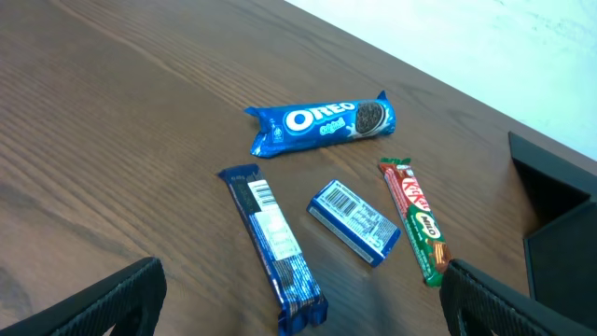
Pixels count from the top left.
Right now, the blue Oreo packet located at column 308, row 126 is 22 centimeters from the gripper tips.
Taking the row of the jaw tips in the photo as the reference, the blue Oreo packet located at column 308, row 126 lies above it.
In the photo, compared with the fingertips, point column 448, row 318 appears lower.
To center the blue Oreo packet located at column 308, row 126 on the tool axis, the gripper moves 1 centimeter to the right and 2 centimeters down.
